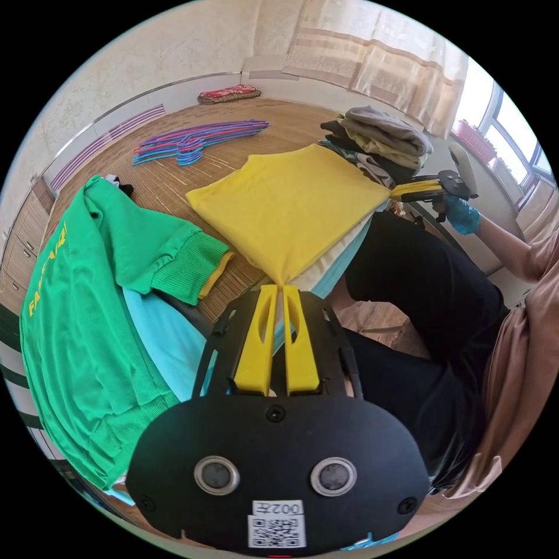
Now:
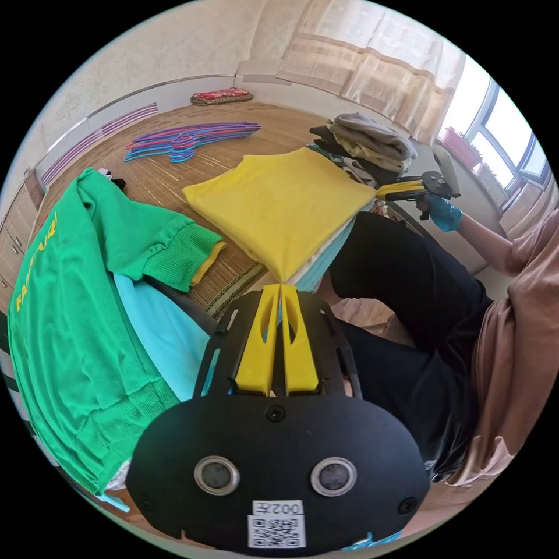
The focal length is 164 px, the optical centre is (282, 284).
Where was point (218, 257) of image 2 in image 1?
[226, 267]
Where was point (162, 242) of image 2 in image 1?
[169, 254]
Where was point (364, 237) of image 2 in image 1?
[380, 240]
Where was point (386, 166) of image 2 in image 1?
[402, 163]
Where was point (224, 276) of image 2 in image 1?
[233, 288]
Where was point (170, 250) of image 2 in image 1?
[177, 262]
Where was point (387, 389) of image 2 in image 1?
[395, 406]
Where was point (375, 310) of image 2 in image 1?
[391, 312]
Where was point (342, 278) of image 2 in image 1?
[355, 279]
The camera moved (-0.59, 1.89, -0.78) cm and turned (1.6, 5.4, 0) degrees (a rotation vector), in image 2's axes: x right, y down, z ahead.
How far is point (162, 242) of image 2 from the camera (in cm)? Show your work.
In image 1: (169, 254)
Lens distortion: too large to triangulate
Estimated depth ≈ 16.3 cm
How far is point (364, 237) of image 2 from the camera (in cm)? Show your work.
In image 1: (380, 240)
Lens distortion: too large to triangulate
Estimated depth ≈ 31.8 cm
